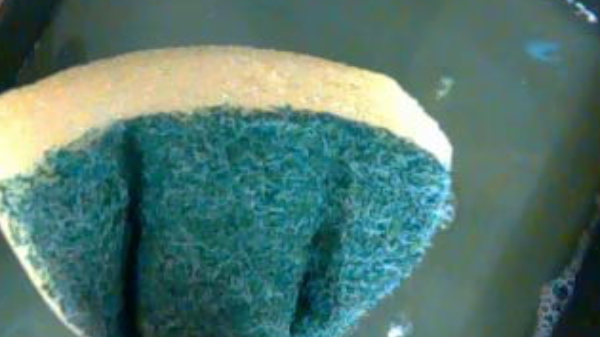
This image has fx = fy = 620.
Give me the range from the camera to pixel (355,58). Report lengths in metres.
Approx. 0.169 m.
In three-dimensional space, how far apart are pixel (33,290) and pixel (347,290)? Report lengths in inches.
Approx. 3.6 in.
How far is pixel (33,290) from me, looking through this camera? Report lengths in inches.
Approx. 5.6 in.
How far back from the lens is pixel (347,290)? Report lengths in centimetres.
Approx. 8.4 cm.
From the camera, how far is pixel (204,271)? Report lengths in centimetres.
Approx. 7.4 cm.
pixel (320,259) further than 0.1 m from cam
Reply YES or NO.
NO.
